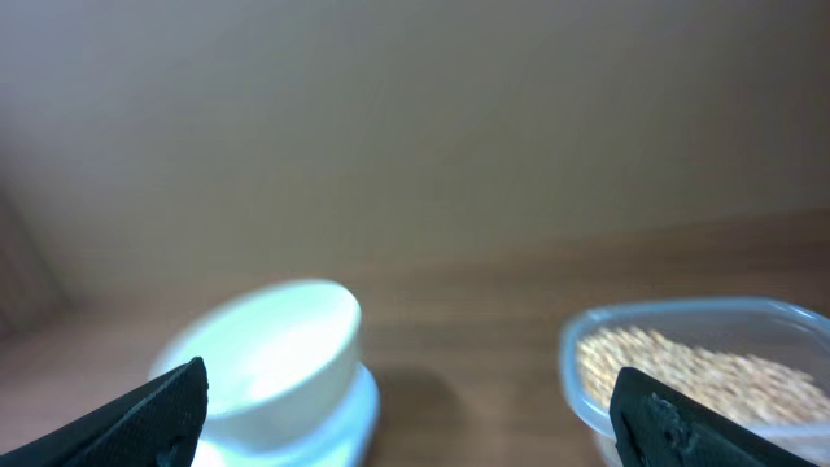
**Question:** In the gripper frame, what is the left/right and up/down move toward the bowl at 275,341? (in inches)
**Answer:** Left: 5.4 in and down: 7.9 in

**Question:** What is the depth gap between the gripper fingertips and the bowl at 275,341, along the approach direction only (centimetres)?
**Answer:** ~26.2 cm

